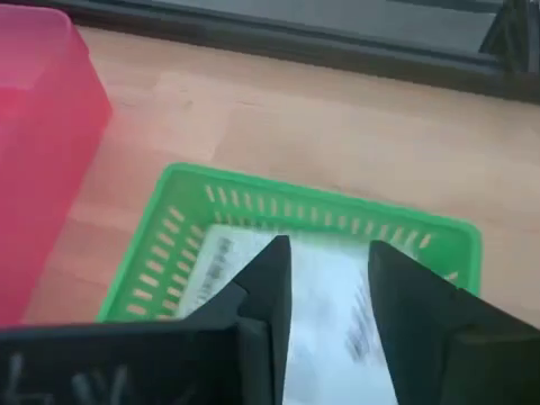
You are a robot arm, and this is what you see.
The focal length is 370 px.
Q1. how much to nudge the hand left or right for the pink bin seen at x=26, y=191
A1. From here, 0.164 meters to the left.

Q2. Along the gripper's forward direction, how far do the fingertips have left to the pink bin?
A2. Approximately 0.092 meters.

